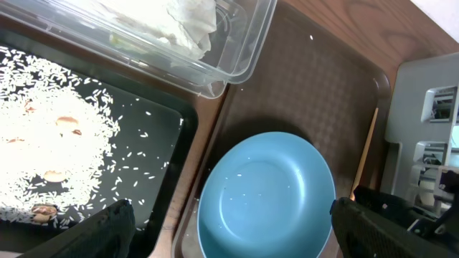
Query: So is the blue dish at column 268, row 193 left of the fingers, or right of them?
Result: right
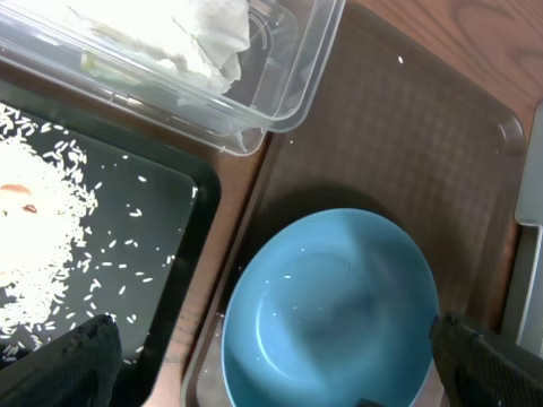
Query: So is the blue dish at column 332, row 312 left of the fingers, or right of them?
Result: right
